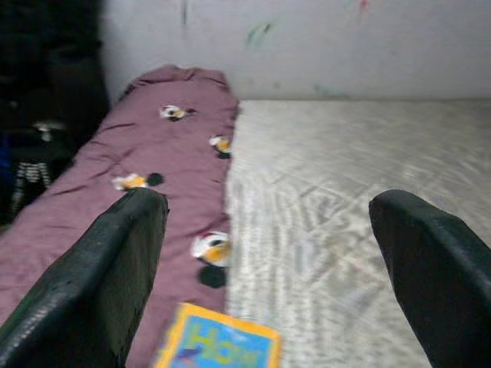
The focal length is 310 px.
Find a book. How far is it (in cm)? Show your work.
Position in the image: (219, 346)
Endpoints: (166, 336), (280, 336)
Size in the image = 280 − 166 = 114 px
Physical size ≈ 16.7 cm
Distance from the camera = focal length × physical size / size in the image = 310 × 16.7 / 114 = 45.4 cm
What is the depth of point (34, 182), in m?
1.13
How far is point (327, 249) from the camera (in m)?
0.63
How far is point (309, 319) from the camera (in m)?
0.50
